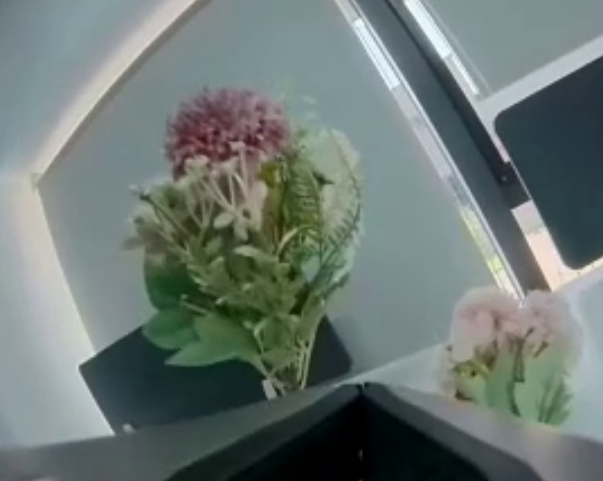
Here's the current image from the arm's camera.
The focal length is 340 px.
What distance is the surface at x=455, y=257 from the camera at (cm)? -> 58.6cm
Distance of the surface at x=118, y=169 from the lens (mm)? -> 953mm
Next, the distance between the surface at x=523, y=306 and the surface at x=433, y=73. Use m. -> 0.609m
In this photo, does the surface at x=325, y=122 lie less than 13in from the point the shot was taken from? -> no
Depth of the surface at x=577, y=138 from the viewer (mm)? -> 321mm
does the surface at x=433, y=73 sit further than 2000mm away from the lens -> no
